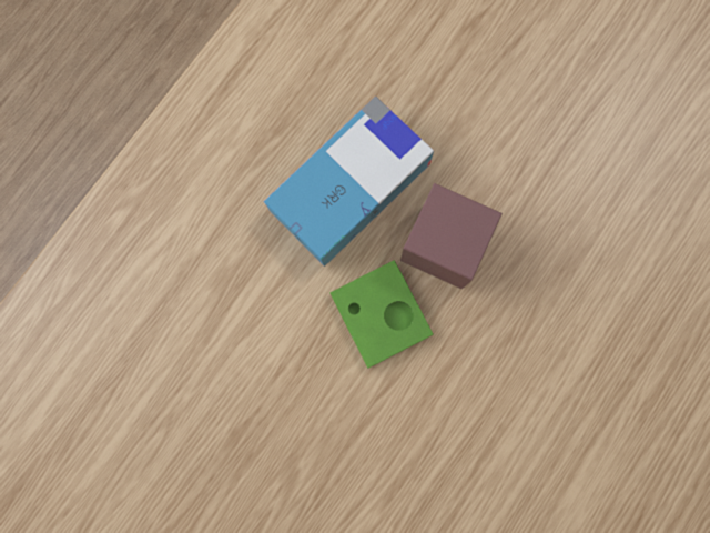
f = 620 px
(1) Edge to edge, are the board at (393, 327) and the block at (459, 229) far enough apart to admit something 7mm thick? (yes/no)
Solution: No.
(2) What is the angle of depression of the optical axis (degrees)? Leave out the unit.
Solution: 81
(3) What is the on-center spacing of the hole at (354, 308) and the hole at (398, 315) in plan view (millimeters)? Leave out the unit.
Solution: 33
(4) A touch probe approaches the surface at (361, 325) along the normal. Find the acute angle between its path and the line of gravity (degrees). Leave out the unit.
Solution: 0
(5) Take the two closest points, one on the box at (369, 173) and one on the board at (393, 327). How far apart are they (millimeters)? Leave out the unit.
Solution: 20
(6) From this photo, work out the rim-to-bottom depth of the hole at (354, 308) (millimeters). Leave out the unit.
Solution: 7
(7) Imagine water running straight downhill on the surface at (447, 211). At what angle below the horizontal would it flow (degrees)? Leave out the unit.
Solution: 0
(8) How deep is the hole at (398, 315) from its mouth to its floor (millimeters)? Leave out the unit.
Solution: 8
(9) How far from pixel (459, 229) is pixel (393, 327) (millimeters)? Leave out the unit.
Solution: 92
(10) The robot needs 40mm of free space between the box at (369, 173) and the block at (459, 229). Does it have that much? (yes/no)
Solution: No.
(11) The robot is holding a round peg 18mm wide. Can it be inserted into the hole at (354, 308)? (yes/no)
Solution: No.
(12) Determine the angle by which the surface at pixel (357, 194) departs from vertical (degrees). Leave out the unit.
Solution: 90
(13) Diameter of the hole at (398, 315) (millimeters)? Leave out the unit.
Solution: 22
